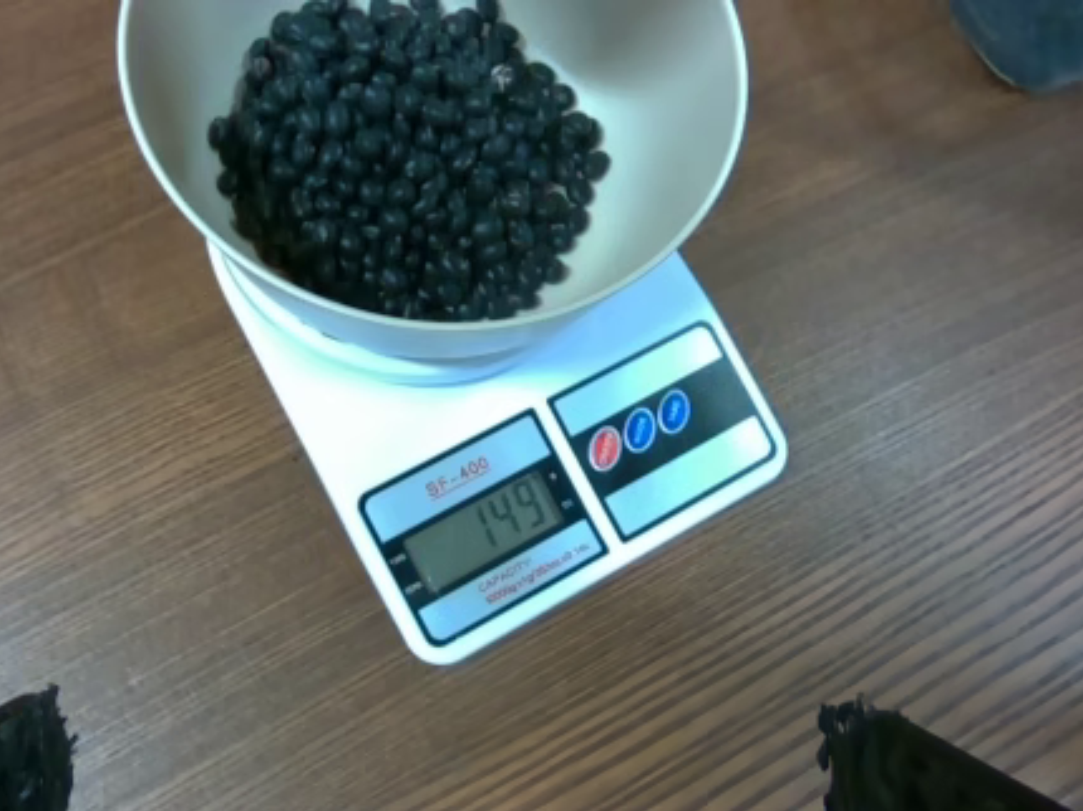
Operator: How long is the display at (512, 515) from one end to the other (cm)?
Robot: 5.1
Operator: Could you tell me the width of the display at (512, 515) (cm)?
Robot: 2.0
Operator: Could you estimate how far the scale is from the camera (cm)?
Robot: 27.6
Operator: What is the distance between the bowl at (648, 54) and the scale at (520, 467), measured point to point (cm)?
Robot: 14.0
